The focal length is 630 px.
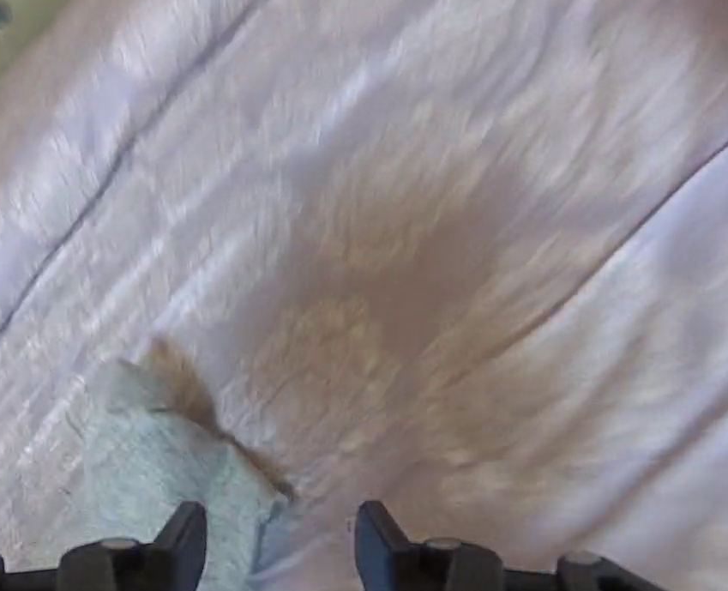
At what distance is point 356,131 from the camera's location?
368 mm

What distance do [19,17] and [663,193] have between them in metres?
1.96

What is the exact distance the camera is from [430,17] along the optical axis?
15.21 inches

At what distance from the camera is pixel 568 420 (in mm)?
199

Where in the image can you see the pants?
(162, 459)

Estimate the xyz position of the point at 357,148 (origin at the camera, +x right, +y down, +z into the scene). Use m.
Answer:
(-0.002, -0.083, 0.358)

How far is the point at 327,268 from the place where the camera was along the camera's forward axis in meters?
0.32

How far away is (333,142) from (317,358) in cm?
15.1

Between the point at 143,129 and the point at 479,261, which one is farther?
the point at 143,129

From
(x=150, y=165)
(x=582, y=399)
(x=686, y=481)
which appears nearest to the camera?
(x=686, y=481)

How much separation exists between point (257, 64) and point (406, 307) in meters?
0.34

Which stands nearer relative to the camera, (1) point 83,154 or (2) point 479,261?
(2) point 479,261

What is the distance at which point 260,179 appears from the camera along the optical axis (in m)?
0.41

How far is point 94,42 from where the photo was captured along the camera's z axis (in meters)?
0.63

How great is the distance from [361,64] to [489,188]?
17.6 cm

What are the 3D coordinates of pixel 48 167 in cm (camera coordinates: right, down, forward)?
(-31.6, -13.8, 59.2)

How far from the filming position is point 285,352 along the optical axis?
305 millimetres

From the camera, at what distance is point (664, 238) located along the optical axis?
210 millimetres
